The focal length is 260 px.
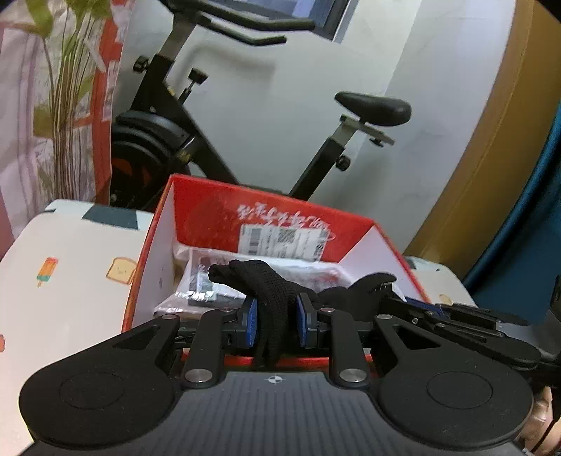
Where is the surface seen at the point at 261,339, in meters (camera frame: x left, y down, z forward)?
(0.007, 0.053, 0.127)

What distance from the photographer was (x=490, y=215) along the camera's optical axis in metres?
0.562

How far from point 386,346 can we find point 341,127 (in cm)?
74.2

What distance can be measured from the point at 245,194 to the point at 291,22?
1.333 ft

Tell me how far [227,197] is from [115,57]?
17.42 inches

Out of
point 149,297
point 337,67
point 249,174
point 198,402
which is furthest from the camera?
point 249,174

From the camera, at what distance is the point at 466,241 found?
610mm

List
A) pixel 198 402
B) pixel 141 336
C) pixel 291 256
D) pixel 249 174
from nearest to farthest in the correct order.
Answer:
1. pixel 198 402
2. pixel 141 336
3. pixel 291 256
4. pixel 249 174

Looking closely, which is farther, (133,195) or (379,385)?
(133,195)

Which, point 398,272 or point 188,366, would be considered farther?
point 398,272

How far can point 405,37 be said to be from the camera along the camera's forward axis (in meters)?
0.808

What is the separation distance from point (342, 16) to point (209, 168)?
86.3 cm

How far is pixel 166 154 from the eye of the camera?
0.655m

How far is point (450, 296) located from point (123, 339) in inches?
24.62

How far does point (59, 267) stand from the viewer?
0.250m

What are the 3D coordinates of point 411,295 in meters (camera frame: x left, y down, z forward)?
(-0.157, 0.069, 0.269)

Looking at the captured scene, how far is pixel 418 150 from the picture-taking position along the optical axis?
691 mm

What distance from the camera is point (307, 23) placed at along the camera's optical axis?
1.364 ft

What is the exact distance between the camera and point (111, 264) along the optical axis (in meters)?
0.290

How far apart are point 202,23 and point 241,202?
607 millimetres

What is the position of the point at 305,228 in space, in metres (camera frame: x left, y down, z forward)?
(-0.040, -0.010, 0.354)

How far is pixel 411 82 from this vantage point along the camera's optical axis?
0.771 metres
